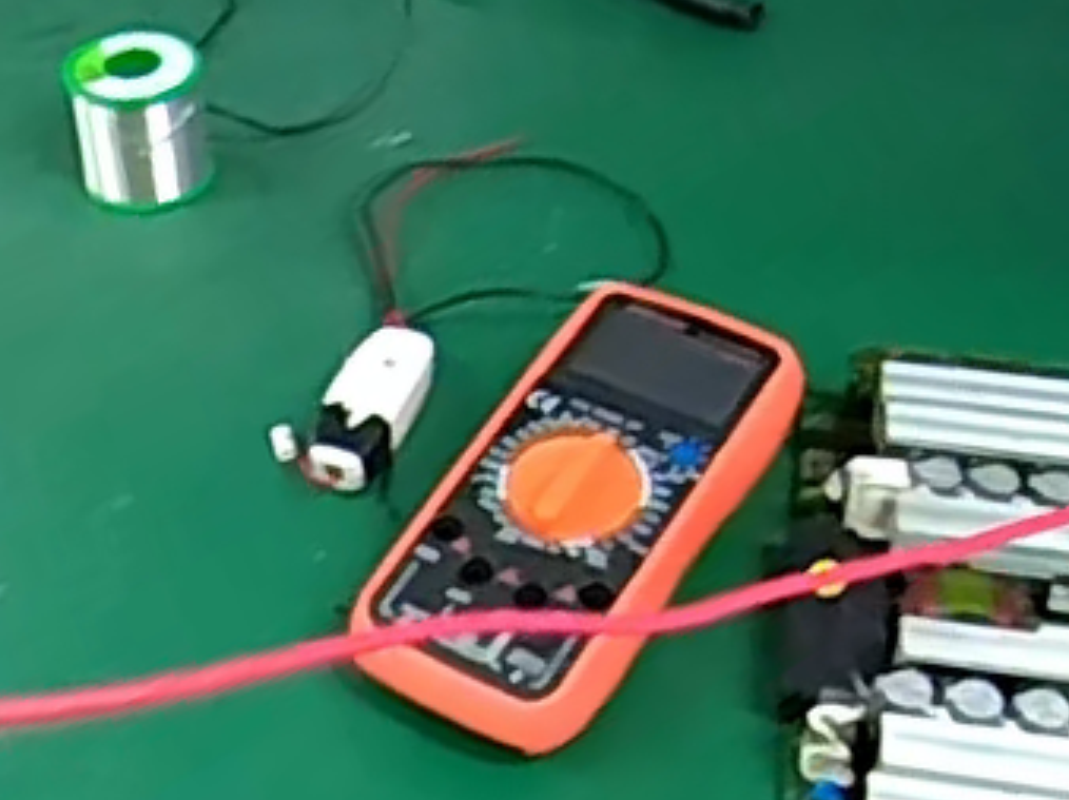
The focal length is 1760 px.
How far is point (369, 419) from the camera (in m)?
0.614
